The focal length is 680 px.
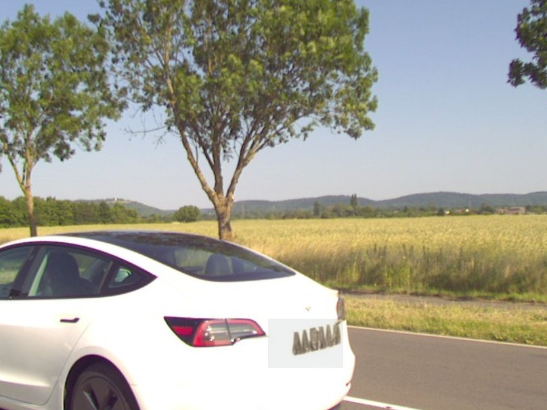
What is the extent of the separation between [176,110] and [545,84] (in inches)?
471

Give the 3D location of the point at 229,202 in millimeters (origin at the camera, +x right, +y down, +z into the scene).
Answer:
(-1646, -82, 24865)

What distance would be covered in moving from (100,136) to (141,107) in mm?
5347

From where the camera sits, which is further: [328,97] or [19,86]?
[19,86]

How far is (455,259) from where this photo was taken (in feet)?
72.5

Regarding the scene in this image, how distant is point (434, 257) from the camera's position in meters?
23.4

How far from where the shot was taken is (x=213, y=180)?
24703 mm

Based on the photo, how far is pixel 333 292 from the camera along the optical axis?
3.76 metres

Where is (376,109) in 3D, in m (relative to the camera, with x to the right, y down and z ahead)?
(3.71, -3.40, 25.38)

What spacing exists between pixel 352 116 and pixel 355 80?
4.57 feet

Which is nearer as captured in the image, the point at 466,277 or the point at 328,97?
the point at 466,277

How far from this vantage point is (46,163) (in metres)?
38.4

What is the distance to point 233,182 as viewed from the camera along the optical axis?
25131mm

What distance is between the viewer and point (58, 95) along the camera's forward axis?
31.6m

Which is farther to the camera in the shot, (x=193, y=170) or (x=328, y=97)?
(x=328, y=97)

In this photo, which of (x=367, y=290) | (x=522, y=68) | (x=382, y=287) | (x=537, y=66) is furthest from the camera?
(x=522, y=68)

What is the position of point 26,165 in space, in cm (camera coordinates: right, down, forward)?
(-1264, -199, 3365)

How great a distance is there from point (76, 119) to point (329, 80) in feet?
48.3

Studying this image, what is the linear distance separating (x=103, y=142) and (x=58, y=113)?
703 centimetres

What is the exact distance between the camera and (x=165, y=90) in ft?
81.8

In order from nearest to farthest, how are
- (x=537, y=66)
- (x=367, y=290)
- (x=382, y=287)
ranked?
1. (x=367, y=290)
2. (x=382, y=287)
3. (x=537, y=66)

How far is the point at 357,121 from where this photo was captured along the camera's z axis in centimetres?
2505

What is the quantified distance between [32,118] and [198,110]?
37.8 feet
